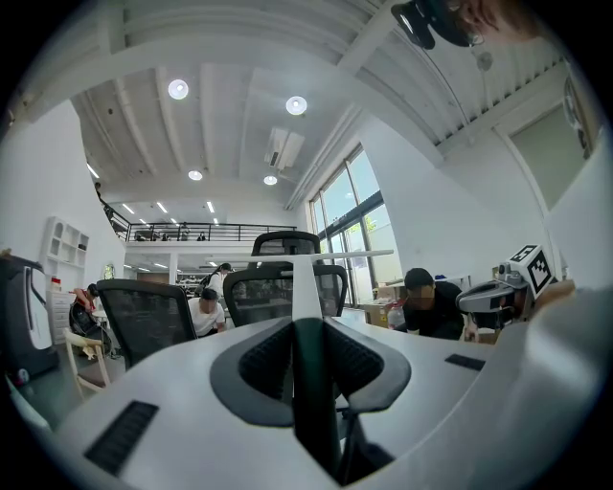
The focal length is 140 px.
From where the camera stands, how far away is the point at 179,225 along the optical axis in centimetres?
444.4

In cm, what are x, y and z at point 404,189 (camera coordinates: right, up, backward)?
(177.3, 103.1, -220.8)

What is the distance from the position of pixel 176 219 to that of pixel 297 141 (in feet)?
17.158

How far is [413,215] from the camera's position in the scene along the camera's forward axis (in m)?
2.112

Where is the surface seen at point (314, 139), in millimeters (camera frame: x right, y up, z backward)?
(273, 3421, -3993)

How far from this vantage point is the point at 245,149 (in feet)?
13.816

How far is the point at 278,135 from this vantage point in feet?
11.713

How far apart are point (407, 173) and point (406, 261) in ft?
5.184

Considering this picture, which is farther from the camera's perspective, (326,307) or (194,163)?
(194,163)

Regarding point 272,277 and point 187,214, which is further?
point 187,214

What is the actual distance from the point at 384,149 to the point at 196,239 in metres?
6.425

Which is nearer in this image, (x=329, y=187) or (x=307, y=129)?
(x=307, y=129)

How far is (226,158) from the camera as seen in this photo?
4.410 m

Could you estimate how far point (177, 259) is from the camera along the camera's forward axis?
13.797ft

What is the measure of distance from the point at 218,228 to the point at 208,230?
43.7 centimetres

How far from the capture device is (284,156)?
14.019ft

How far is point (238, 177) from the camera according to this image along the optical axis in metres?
5.389
